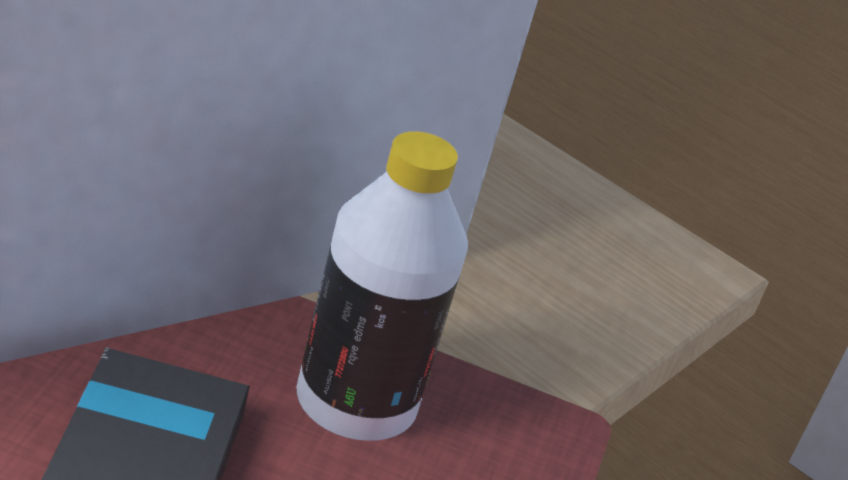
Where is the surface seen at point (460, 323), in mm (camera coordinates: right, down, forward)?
(20, 46, 842)

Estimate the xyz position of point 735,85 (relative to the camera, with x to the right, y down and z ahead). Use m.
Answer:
(0.553, -0.274, 2.740)

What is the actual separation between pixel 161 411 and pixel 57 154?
126mm

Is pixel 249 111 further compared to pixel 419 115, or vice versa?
pixel 419 115

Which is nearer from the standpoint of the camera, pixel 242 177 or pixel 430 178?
pixel 430 178

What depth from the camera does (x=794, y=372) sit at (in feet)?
6.885

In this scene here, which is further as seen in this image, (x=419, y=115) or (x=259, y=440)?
(x=419, y=115)

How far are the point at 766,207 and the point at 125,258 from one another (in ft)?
5.978

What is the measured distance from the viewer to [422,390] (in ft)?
2.478

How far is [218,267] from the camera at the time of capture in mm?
780

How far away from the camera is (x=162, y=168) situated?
718mm

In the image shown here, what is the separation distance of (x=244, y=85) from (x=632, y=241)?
1.052 ft

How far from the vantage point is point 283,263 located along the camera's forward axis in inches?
31.72

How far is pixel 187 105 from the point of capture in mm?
703

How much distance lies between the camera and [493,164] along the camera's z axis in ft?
3.213

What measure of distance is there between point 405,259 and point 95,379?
0.155m

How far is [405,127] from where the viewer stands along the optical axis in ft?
2.603
